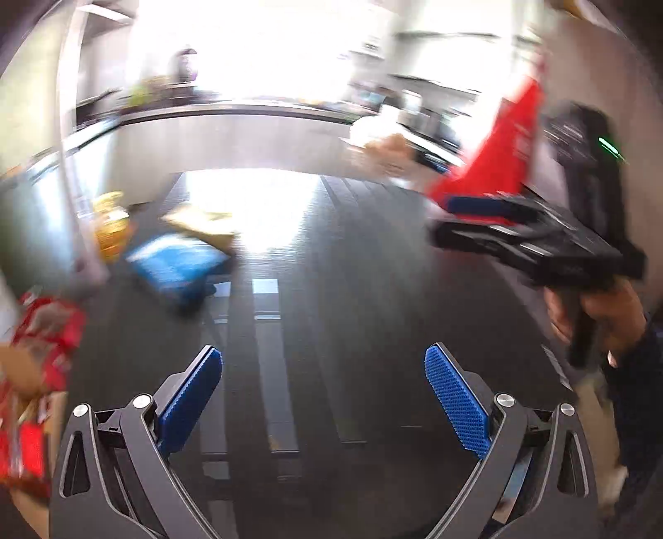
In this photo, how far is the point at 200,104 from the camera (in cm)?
124.0

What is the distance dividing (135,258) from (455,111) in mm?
1851

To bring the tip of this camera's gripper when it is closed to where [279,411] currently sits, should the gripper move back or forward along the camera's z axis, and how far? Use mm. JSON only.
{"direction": "forward", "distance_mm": 67}

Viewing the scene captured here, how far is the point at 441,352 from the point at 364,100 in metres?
2.409

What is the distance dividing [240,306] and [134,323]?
12.9 cm

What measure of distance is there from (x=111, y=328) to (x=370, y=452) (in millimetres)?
293

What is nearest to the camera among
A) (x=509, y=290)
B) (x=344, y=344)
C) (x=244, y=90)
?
(x=344, y=344)

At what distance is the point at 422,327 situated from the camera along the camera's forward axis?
0.304m

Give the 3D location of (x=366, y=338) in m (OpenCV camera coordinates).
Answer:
(0.046, 0.066, 0.277)

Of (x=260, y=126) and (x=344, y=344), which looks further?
(x=260, y=126)

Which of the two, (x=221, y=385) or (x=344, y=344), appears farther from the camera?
(x=344, y=344)

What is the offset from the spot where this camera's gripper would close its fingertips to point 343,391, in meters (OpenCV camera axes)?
(0.018, 0.071, 0.092)

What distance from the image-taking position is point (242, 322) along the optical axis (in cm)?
26.0

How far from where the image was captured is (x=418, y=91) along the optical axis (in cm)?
172.5

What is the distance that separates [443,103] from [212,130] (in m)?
1.769

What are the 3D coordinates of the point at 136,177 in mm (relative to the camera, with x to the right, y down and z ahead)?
(-1355, -730, 1352)

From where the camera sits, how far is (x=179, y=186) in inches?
18.55

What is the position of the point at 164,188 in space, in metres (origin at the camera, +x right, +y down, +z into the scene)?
(-0.353, -0.198, 0.456)

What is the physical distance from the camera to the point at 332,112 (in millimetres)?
1561

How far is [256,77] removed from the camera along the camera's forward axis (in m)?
1.549

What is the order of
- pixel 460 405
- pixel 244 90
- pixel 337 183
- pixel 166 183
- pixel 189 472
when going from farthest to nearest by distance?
pixel 244 90, pixel 337 183, pixel 166 183, pixel 189 472, pixel 460 405

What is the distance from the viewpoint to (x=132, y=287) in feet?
0.836

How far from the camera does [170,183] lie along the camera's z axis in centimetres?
47.9

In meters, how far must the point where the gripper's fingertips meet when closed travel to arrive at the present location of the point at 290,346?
0.129

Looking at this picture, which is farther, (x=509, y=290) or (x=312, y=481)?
(x=509, y=290)

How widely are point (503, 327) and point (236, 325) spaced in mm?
390

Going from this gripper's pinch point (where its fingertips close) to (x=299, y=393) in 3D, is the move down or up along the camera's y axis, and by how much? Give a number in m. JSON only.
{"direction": "down", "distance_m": 0.069}
